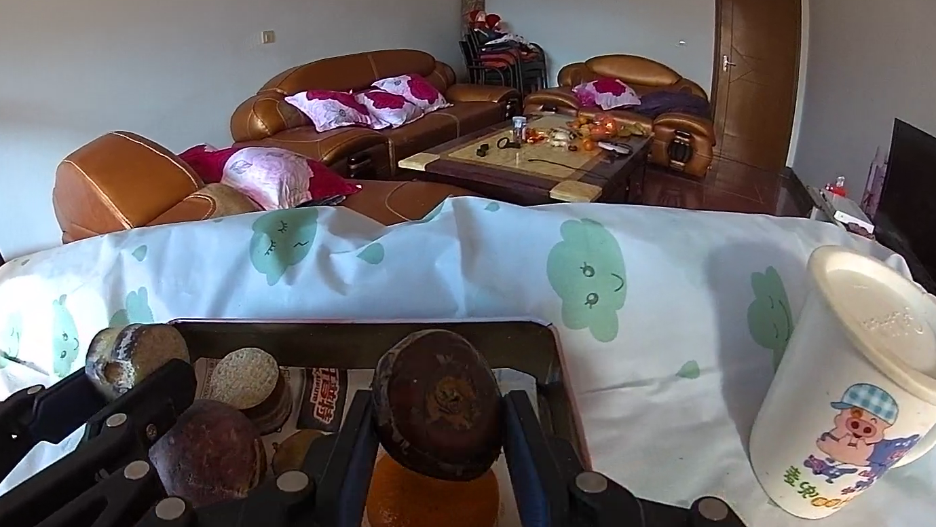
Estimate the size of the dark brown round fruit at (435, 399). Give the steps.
True size ~ 4.0 cm
Endpoints: (432, 329), (440, 478)
Size in pixels = sqrt((440 - 432)**2 + (478 - 329)**2) = 149 px
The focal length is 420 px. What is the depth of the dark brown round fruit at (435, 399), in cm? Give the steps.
Depth = focal length * true size / size in pixels = 420 * 4.0 / 149 = 11.3 cm
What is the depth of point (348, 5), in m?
2.62
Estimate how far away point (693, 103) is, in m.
2.60
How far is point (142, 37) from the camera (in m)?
1.53
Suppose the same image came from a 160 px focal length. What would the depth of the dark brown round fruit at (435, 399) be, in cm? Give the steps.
Depth = focal length * true size / size in pixels = 160 * 4.0 / 149 = 4.3 cm
